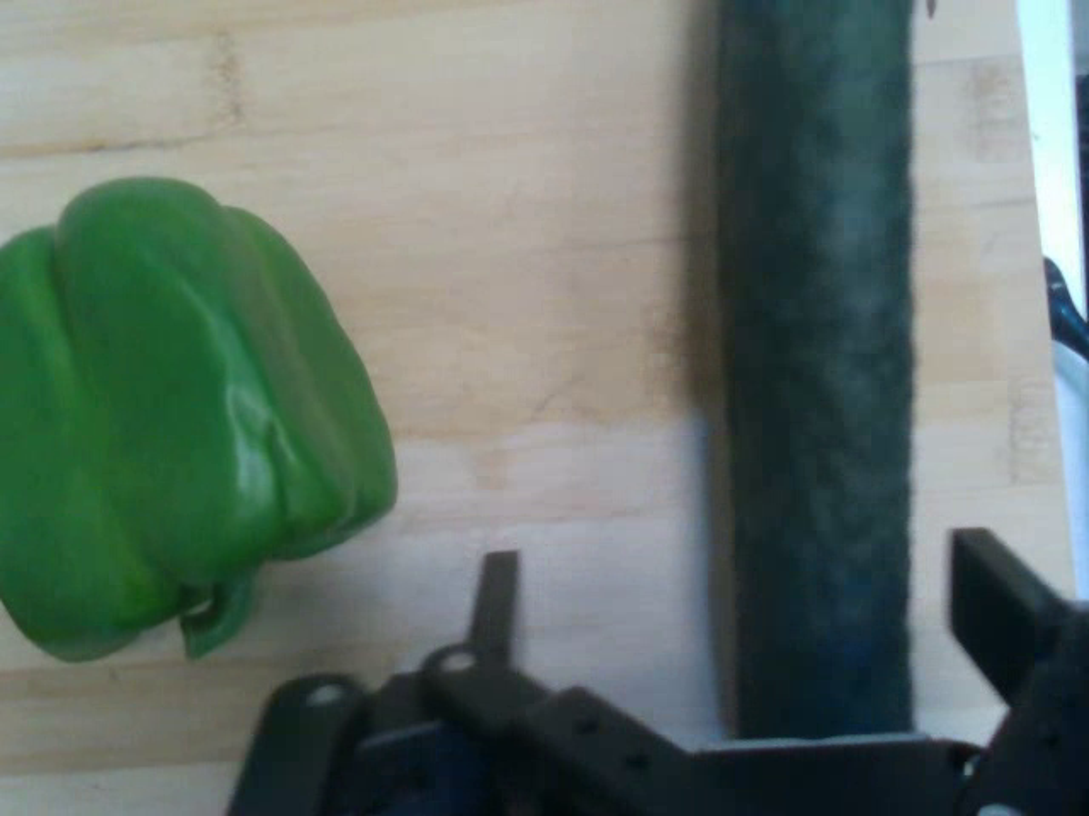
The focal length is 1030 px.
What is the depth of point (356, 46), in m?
0.238
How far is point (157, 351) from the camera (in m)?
0.174
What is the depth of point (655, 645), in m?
0.231
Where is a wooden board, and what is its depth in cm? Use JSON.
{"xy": [485, 169], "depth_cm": 23.6}
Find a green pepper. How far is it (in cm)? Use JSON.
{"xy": [194, 434], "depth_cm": 17.2}
